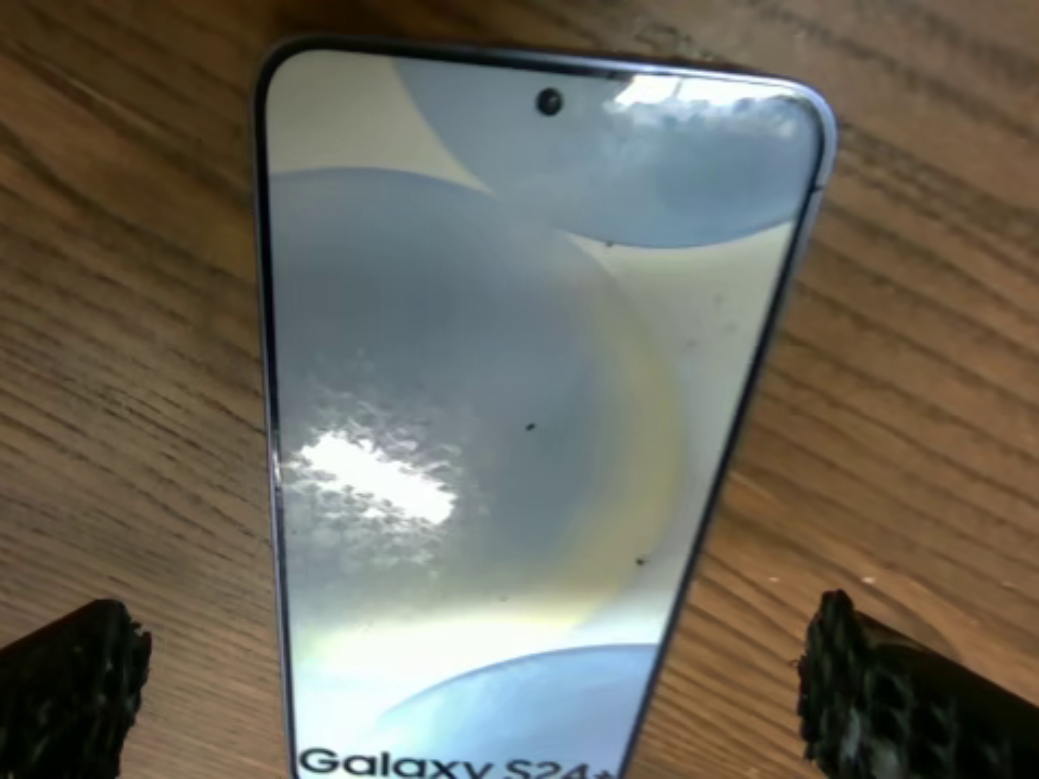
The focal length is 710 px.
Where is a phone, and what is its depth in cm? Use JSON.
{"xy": [537, 208], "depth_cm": 9.6}
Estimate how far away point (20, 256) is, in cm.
10.7
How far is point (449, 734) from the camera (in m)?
0.15
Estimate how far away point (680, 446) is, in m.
0.12
